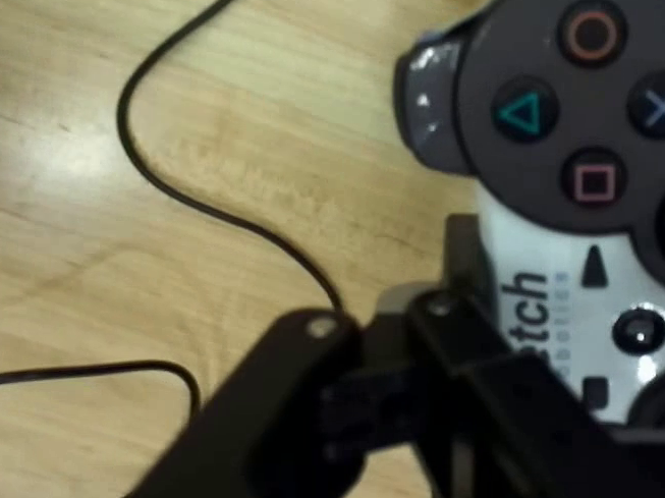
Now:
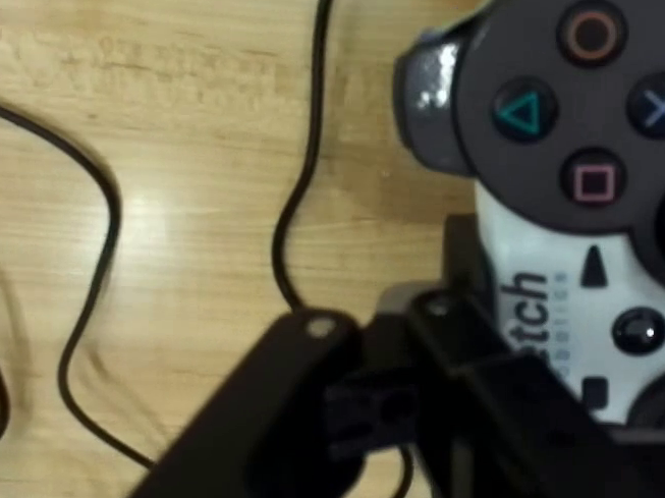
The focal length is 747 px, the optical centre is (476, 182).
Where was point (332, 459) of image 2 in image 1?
on the gripper
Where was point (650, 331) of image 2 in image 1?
moved
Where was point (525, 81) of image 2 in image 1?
moved
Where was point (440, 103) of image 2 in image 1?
moved
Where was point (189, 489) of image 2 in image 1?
on the gripper
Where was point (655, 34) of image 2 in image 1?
moved
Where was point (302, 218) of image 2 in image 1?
hidden
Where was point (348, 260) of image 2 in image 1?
hidden
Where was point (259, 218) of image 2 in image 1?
hidden
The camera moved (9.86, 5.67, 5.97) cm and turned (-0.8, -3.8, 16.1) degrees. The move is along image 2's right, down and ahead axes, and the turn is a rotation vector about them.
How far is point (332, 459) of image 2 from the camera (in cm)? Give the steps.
Match in image 1: it moves with the camera, so can't triangulate
Depth by eye ≈ 11.4 cm
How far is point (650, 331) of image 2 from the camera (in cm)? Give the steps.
Match in image 1: it moved, so can't triangulate
Depth by eye ≈ 13.9 cm
